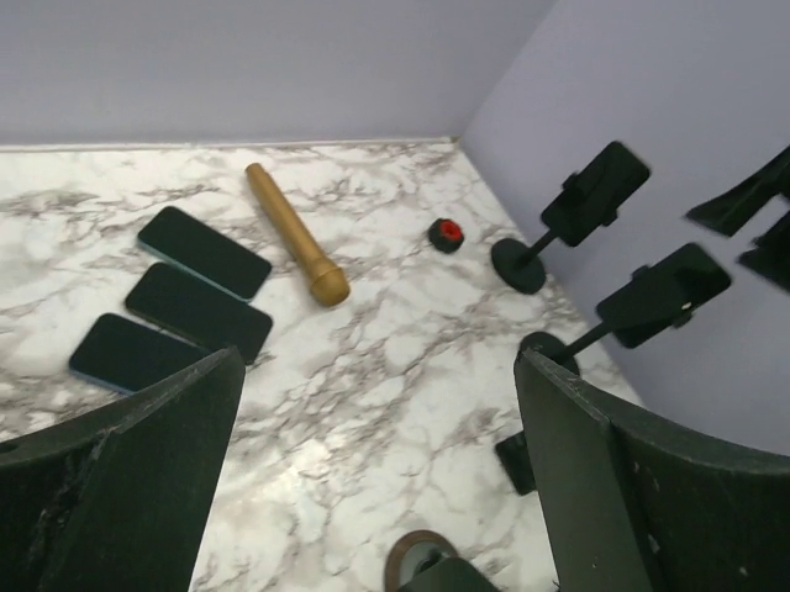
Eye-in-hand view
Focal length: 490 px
Considering only the red-and-black knob and the dark phone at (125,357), is the dark phone in the foreground or the background?
A. the background B. the foreground
B. the foreground

To protect a centred gripper from the dark phone, on which side should a bumper pad go, left or right?
A. right B. left
B. left

Suppose the dark phone stays put and the red-and-black knob gets nudged away from it. Seen from the camera, does the red-and-black knob slide right or left?
A. left B. right
B. right

If both were the same real size, which would look bigger in the photo: the dark phone or the red-and-black knob?
A. the dark phone B. the red-and-black knob
A. the dark phone

Which way do you tap the wooden handle, left or right in this view, to open the gap between it and the red-and-black knob?
A. right B. left
B. left

